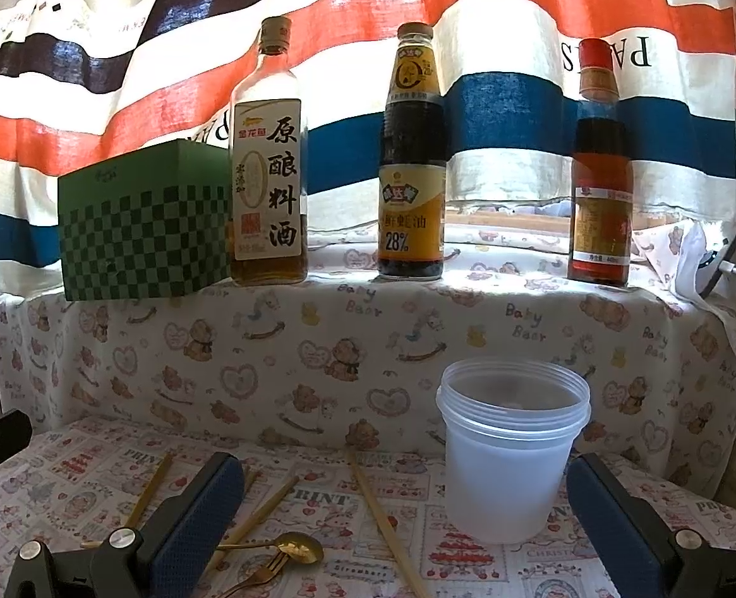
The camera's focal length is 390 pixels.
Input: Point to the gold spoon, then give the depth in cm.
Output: (293, 549), 19 cm
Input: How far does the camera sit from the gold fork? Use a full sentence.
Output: The gold fork appears at a camera distance of 18 cm.
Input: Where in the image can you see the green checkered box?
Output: (148, 232)
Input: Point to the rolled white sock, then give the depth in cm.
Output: I don't see the rolled white sock anywhere in the frame.
